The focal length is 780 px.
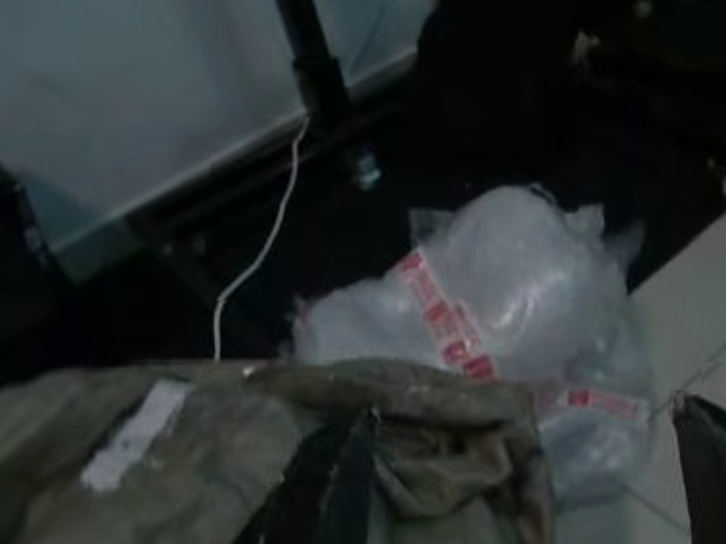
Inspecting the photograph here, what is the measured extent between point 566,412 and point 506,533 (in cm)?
30.2

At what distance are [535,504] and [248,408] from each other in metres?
0.27

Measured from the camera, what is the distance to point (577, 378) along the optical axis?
1.00 metres

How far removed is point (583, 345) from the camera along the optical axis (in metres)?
0.98

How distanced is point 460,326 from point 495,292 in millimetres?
60

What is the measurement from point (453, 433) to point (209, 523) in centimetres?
24.4

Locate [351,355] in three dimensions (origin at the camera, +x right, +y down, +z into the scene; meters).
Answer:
(-0.012, 0.105, 0.978)

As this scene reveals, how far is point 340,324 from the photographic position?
1.02 metres

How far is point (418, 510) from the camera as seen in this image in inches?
26.89

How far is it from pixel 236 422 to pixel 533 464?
0.27 m

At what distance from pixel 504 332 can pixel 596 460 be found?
212mm

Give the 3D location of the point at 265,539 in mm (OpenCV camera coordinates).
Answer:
(-10, 28, 81)

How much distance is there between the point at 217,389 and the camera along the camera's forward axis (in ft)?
2.26

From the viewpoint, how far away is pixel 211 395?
67.8 centimetres

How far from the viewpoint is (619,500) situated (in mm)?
927

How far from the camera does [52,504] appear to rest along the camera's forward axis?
0.65 m

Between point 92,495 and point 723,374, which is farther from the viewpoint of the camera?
point 723,374

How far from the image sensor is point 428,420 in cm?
73.3

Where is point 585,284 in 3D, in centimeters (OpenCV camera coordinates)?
(27.9, 1.6, 95.1)

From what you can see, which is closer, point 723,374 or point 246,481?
point 246,481
